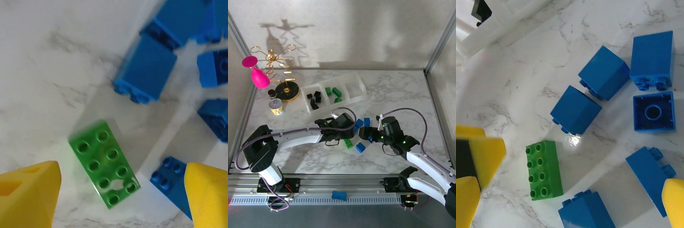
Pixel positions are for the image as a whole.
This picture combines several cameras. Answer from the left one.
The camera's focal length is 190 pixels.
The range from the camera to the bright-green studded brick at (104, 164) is 5.5 inches.
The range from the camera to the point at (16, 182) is 2.8 inches.
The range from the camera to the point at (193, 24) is 5.5 inches.
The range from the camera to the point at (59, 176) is 3.8 inches.
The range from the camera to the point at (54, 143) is 5.9 inches.
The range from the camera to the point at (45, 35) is 5.6 inches.
